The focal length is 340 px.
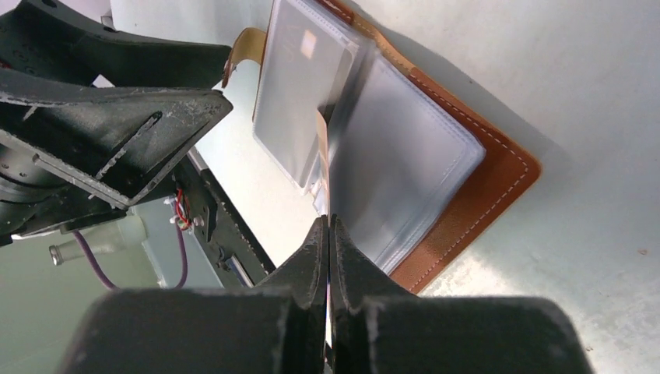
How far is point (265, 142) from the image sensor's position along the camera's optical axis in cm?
21.0

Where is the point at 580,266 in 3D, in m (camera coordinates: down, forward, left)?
(0.026, 0.108, -0.080)

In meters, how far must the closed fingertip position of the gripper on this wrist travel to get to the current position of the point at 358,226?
0.020

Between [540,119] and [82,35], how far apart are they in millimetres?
246

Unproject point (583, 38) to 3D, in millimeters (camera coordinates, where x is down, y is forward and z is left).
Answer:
(-41, 92, -69)

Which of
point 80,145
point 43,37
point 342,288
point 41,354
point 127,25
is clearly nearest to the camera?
point 342,288

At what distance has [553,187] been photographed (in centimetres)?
10.8

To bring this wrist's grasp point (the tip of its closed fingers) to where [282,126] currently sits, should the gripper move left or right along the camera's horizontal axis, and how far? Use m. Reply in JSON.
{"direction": "left", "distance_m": 0.027}

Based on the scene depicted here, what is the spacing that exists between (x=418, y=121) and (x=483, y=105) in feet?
0.075

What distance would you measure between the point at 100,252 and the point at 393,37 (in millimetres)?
786

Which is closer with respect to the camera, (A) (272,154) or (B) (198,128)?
(B) (198,128)

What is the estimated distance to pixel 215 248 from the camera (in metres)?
0.376

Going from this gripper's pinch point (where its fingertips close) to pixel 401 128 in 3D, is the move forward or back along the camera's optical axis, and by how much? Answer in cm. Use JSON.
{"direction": "back", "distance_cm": 1.8}

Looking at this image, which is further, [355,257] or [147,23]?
[147,23]

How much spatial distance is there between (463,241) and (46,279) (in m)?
1.522

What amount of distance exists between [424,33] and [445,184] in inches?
2.29

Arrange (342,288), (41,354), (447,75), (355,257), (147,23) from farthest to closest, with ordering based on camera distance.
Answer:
(41,354)
(147,23)
(447,75)
(355,257)
(342,288)

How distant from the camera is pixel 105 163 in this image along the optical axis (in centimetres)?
17.6

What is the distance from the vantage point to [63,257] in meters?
0.651

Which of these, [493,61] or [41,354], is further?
[41,354]

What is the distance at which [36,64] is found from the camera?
185 mm

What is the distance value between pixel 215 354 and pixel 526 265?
0.123 meters

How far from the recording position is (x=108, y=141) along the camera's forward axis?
174mm

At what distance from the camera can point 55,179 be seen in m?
0.206

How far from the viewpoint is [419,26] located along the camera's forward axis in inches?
5.03

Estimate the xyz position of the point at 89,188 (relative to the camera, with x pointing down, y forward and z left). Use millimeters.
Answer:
(1, 175, 129)

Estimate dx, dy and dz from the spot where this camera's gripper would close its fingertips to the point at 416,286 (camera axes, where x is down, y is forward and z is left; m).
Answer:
(0.028, 0.001, -0.039)
